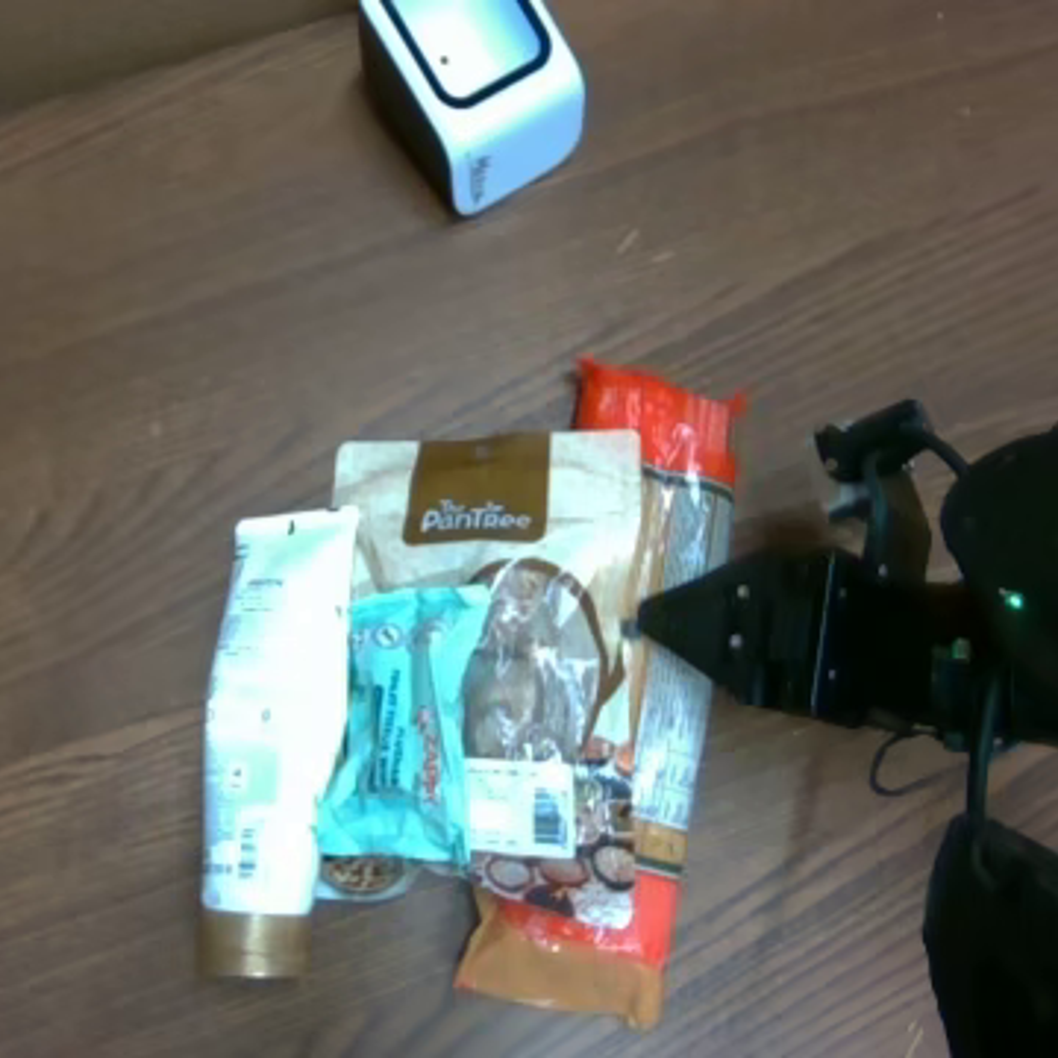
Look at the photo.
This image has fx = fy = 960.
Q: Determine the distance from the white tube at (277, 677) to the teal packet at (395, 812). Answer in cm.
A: 8.3 cm
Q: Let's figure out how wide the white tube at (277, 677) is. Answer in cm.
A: 6.1 cm
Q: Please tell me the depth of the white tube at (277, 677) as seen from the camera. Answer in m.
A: 0.449 m
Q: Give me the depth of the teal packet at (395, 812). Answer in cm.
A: 42.4 cm
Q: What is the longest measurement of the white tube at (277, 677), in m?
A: 0.212 m
